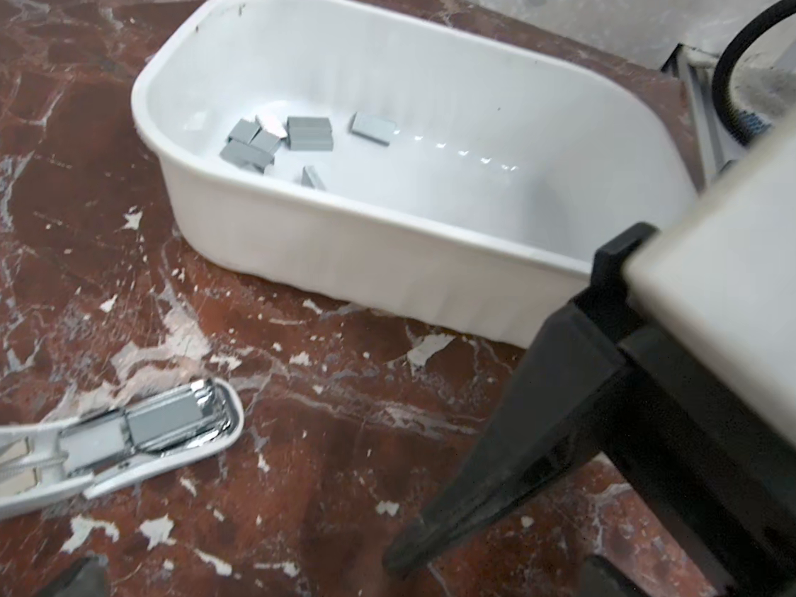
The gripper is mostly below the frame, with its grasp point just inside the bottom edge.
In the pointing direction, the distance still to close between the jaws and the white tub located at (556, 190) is 23.4 cm.
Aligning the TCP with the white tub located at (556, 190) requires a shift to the right.
